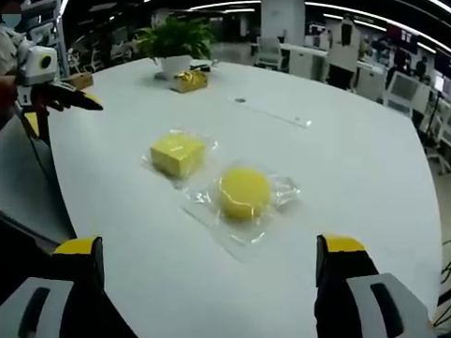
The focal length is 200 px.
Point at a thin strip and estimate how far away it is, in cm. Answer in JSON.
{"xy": [275, 115], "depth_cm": 57.5}
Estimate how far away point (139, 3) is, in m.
4.204
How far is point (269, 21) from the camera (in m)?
4.536
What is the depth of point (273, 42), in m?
3.009
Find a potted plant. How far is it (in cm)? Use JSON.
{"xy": [176, 45], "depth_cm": 82.3}
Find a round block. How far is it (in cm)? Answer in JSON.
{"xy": [243, 192], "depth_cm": 27.8}
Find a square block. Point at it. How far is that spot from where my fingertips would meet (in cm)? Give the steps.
Where the fingertips would meet: at (225, 233), depth ≈ 12.8 cm
Square block: at (177, 154), depth ≈ 35.5 cm
Forward = object depth - fingertip depth = 35.5 - 12.8 = 22.7 cm
Right of the fingertips ≈ -6.8 cm
Down from the fingertips ≈ -5.2 cm
Straight-line distance = √(forward² + right² + down²) = √(22.7² + (-6.8)² + (-5.2)²) = 24.3 cm
